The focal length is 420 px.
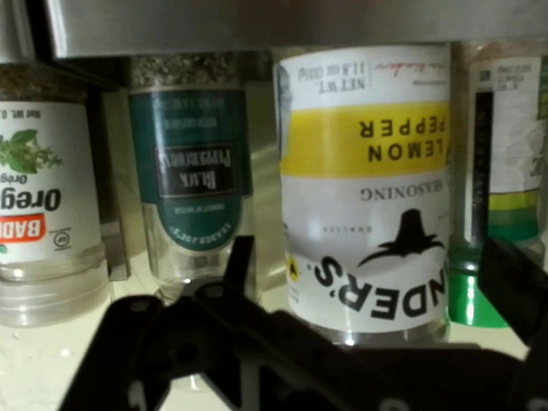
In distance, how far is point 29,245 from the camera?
0.517 ft

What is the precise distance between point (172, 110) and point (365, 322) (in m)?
0.101

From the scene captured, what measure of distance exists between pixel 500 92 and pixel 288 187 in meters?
0.092

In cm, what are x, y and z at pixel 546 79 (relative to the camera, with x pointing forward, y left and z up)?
(16.6, -11.0, 5.1)

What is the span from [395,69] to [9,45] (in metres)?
0.112

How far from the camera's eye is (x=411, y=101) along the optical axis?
0.135m

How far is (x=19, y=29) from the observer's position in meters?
0.117

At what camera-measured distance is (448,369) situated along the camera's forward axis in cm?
8.8

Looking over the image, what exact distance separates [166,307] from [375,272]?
0.071 metres

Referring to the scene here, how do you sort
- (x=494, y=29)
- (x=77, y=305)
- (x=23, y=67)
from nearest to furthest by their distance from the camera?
(x=494, y=29) < (x=23, y=67) < (x=77, y=305)

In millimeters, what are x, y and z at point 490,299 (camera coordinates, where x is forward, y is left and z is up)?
(149, -78, -34)

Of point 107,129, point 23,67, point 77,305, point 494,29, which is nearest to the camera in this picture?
point 494,29

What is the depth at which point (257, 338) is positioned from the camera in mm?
89

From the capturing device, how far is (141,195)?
16.1 cm

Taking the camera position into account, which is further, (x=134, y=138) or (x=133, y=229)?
(x=133, y=229)

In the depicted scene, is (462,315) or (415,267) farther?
(462,315)

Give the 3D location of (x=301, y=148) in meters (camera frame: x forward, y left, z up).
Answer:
(0.147, -0.010, 0.020)

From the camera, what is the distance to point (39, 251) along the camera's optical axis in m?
0.159

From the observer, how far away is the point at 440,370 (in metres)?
0.088

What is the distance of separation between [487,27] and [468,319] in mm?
123

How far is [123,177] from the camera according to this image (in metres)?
0.208

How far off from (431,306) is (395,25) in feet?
0.321

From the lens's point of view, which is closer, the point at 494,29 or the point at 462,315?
the point at 494,29
